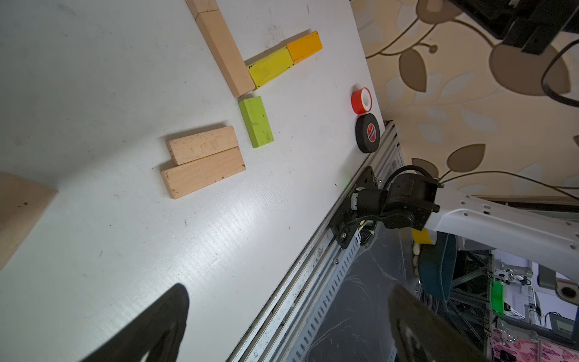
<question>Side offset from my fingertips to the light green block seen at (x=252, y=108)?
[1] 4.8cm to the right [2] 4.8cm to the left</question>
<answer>2</answer>
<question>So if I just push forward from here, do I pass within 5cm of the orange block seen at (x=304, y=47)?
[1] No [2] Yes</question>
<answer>1</answer>
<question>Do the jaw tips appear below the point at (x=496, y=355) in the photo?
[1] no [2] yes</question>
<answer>1</answer>
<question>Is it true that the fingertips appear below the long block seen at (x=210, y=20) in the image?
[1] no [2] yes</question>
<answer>2</answer>
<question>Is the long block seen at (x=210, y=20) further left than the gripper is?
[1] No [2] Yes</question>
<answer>2</answer>
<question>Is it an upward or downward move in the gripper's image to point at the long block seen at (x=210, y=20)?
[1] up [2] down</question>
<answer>1</answer>
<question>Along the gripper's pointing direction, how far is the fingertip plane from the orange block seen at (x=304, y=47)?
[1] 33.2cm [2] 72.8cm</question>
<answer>1</answer>
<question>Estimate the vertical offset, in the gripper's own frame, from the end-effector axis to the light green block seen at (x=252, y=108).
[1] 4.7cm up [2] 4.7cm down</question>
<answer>1</answer>
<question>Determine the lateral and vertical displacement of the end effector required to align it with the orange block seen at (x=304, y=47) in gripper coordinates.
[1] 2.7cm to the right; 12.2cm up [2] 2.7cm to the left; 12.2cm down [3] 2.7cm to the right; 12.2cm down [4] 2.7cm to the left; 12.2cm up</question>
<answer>1</answer>
